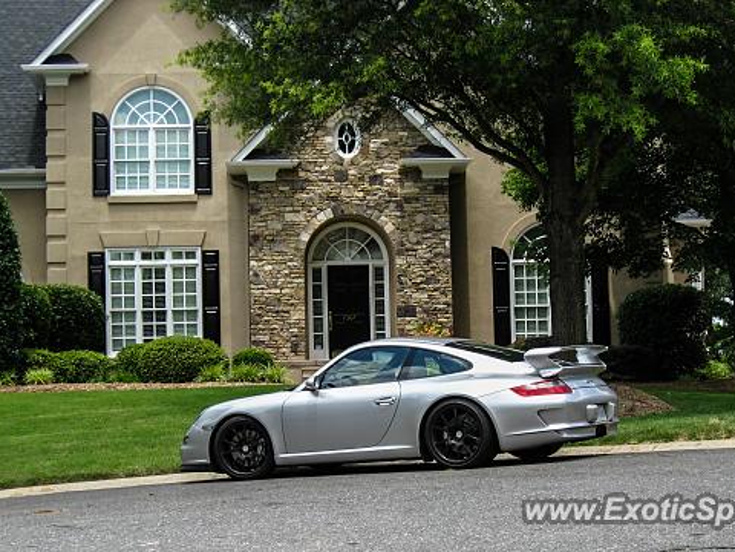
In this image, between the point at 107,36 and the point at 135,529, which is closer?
the point at 135,529

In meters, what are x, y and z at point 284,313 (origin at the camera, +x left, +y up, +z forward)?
(1.70, -0.76, 28.21)

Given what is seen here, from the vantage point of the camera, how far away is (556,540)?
8068 mm

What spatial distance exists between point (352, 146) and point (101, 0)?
5898 millimetres

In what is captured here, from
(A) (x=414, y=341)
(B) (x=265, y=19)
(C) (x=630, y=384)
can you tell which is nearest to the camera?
(A) (x=414, y=341)

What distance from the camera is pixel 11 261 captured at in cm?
2512

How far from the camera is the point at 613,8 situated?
17.5m

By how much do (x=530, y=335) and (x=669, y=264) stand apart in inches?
140

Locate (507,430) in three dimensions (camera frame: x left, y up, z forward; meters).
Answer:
(-1.25, -1.37, 12.29)

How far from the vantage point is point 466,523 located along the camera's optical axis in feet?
29.0

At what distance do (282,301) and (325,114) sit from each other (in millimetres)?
8518

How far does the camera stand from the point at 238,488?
1239cm

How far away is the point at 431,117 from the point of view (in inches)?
819

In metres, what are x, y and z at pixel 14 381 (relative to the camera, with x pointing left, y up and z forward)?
(6.31, -1.88, 24.90)

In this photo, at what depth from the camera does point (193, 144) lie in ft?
93.8

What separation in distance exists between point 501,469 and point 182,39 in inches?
743

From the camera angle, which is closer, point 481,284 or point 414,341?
point 414,341

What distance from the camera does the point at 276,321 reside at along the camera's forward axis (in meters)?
28.2

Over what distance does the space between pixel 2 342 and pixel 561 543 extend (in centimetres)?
1846

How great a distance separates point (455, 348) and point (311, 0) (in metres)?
7.83

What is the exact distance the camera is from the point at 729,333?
41.1 m

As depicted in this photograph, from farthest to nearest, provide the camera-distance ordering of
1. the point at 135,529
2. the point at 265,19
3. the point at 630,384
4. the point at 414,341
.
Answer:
the point at 630,384, the point at 265,19, the point at 414,341, the point at 135,529

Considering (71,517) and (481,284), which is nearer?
(71,517)
